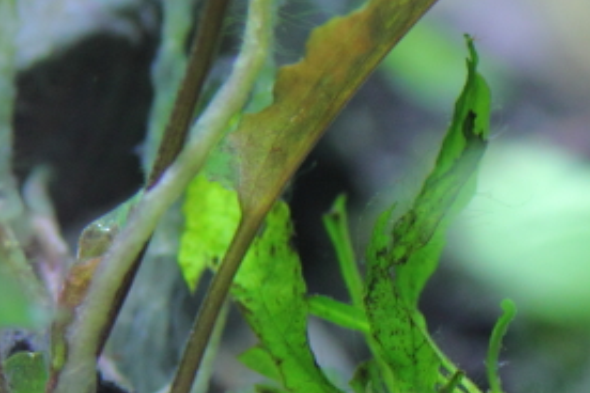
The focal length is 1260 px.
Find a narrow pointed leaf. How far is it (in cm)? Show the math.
Location: (424, 248)
Edge pixels: (398, 389), (475, 52)
Span in the image = √((475 - 398)² + (389 - 52)²) = 346 px
Real span ≈ 3.3 cm
Depth = focal length × real span / span in the image = 1260 × 3.3 / 346 = 12.0 cm
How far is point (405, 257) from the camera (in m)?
0.121
